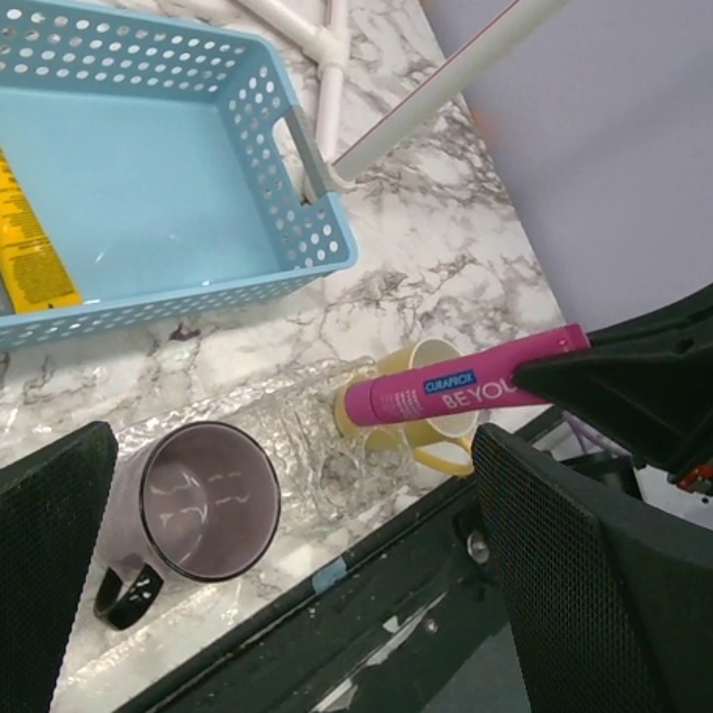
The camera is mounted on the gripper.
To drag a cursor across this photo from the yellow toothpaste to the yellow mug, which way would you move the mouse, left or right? right
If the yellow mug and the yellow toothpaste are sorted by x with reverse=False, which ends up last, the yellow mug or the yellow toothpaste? the yellow mug
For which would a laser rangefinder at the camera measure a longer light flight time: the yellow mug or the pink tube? the yellow mug
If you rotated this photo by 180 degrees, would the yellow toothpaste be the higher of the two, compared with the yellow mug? no
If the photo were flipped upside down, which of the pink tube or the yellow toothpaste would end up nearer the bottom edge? the yellow toothpaste
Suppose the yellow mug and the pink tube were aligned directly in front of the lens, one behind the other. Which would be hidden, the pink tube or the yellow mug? the yellow mug
